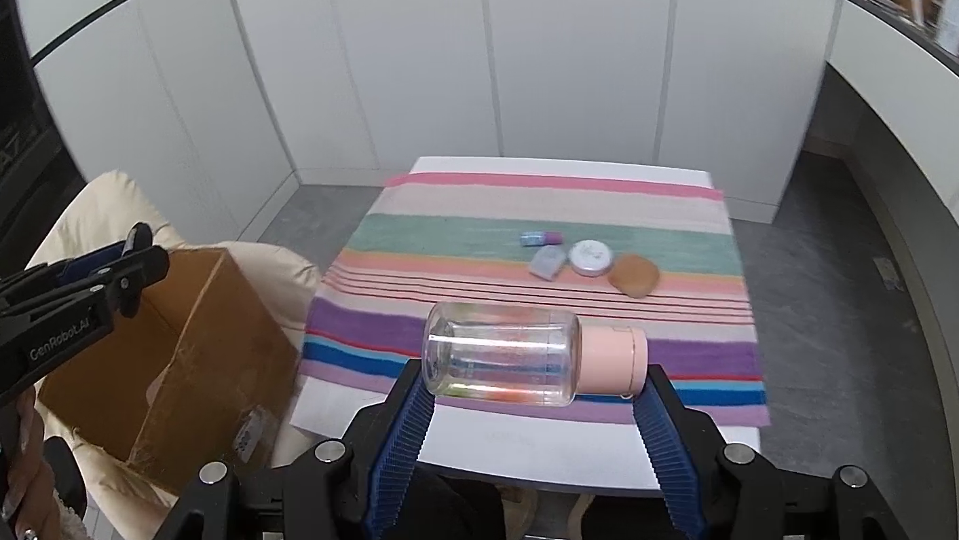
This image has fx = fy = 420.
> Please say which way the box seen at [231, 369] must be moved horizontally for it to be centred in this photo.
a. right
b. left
a
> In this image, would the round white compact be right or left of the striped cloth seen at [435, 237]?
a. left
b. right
b
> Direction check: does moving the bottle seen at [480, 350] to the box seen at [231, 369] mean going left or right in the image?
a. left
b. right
a
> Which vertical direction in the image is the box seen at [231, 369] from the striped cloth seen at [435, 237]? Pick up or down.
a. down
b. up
a
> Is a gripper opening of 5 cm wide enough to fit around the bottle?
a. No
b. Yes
b
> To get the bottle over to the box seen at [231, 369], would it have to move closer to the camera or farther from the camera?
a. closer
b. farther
b
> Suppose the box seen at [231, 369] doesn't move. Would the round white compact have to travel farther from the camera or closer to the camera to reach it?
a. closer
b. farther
a
